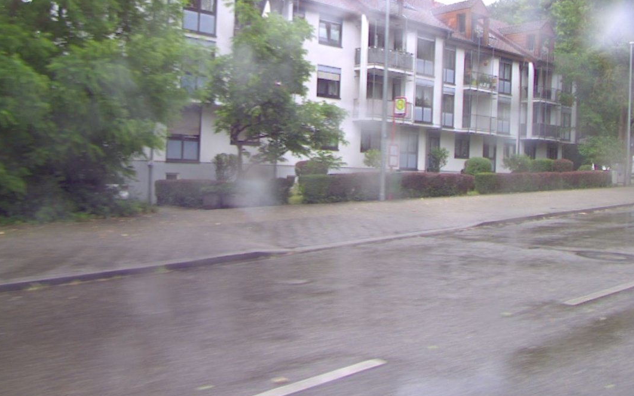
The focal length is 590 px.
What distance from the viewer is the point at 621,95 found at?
141 ft

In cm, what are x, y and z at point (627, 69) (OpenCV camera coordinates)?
(2114, -856, 4250)

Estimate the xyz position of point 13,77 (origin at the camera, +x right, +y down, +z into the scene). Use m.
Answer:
(-5.26, -2.00, 9.59)

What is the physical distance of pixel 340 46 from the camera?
31.9m

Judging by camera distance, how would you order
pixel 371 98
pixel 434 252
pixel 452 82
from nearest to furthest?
1. pixel 434 252
2. pixel 371 98
3. pixel 452 82

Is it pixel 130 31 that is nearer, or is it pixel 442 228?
pixel 130 31

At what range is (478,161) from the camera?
2925 cm

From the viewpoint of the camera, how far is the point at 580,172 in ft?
112

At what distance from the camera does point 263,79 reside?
53.5 feet

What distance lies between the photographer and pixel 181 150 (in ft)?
84.9

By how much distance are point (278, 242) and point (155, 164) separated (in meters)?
16.5

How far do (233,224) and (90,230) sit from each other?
117 inches

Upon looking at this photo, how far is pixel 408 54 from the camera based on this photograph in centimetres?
3368

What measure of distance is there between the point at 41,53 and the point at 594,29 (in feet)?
140

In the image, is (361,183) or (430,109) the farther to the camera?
(430,109)

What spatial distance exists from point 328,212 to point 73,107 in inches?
239

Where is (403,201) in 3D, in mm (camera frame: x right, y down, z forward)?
(2465, 86, 17444)

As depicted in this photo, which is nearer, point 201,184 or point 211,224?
point 211,224

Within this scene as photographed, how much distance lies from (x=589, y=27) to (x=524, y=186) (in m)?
21.1

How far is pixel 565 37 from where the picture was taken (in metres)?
51.9

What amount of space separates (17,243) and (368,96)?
2556 cm

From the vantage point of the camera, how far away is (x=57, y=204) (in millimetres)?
11539

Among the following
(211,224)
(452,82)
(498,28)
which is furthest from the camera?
(498,28)
